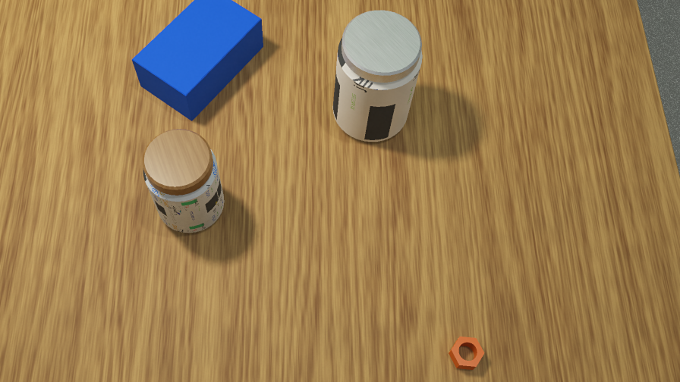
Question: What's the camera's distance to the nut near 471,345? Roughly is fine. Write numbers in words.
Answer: sixty-six centimetres

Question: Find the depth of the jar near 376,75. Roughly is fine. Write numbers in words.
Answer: sixty-five centimetres

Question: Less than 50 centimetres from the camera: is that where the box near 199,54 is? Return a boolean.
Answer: false

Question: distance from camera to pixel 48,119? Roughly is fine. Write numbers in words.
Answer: seventy-five centimetres

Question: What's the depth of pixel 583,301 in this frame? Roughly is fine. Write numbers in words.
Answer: seventy centimetres

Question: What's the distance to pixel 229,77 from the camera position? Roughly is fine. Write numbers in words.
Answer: seventy-seven centimetres

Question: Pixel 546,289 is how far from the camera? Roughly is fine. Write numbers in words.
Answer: seventy centimetres

